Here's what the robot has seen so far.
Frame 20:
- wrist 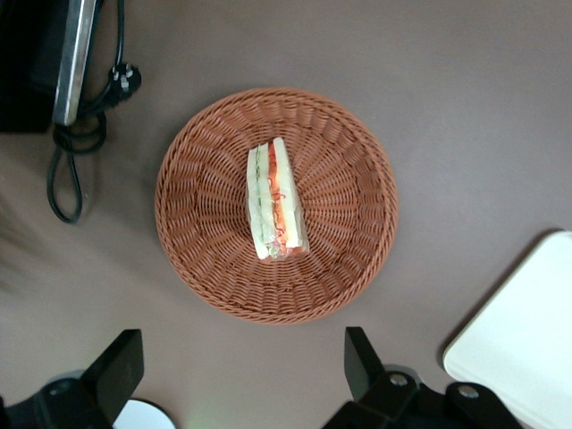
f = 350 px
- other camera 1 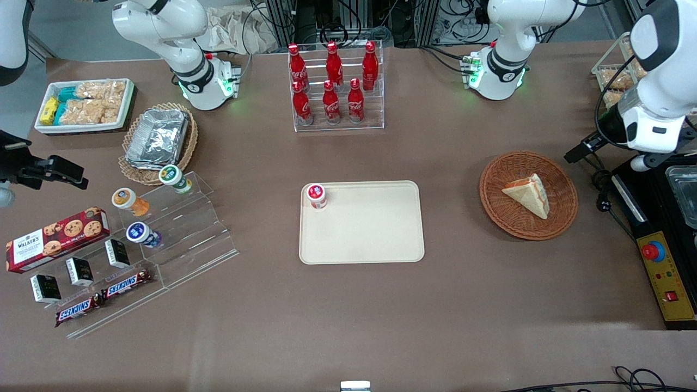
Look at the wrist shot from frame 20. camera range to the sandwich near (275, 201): 379 millimeters.
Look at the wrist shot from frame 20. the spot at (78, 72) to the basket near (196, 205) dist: 197 millimeters.
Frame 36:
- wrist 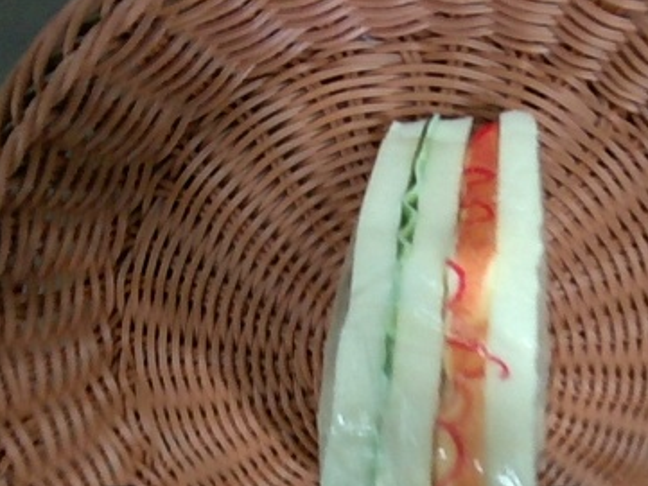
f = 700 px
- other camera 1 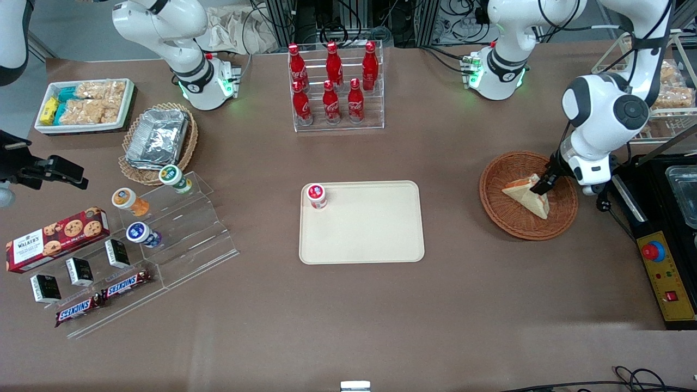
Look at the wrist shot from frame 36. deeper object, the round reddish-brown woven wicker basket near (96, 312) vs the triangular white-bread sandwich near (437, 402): The round reddish-brown woven wicker basket.
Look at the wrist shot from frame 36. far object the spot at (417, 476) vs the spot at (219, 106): The spot at (219, 106).
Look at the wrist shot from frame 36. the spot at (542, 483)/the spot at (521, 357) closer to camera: The spot at (521, 357).
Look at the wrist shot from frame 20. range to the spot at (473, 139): 447 millimeters.
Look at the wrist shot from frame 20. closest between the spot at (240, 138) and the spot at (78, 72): The spot at (78, 72).
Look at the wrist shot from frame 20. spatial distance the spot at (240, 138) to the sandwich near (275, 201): 115 millimeters.
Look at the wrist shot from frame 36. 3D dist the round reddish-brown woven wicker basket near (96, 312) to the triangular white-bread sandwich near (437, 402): 139 millimeters.
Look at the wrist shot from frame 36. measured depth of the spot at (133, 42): 208 millimeters.
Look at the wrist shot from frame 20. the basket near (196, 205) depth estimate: 468 millimeters.
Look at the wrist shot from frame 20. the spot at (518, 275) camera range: 484 millimeters.
